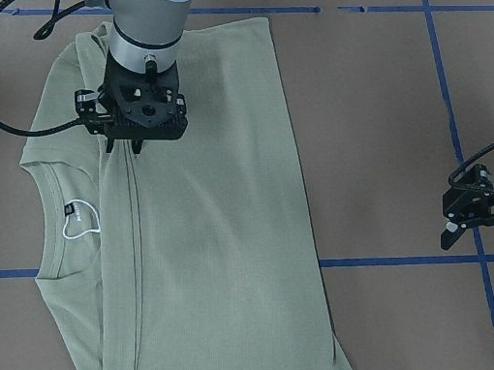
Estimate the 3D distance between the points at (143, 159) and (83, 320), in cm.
22.4
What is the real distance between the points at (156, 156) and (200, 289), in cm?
19.1
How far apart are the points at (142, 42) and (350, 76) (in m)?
0.39
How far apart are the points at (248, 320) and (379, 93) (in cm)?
38.1
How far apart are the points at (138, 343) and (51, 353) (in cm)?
10.2
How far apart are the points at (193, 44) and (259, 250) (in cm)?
31.2
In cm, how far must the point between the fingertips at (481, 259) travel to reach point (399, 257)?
14.1
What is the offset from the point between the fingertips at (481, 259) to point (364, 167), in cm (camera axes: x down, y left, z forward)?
-10.3, 8.5, 18.6
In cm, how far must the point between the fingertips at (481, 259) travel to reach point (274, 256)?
24.2
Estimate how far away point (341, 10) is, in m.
1.01
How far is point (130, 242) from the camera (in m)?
0.83
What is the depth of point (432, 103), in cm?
96.0
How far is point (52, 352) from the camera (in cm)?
78.6
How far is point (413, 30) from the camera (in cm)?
101.0
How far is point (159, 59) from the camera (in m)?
0.71
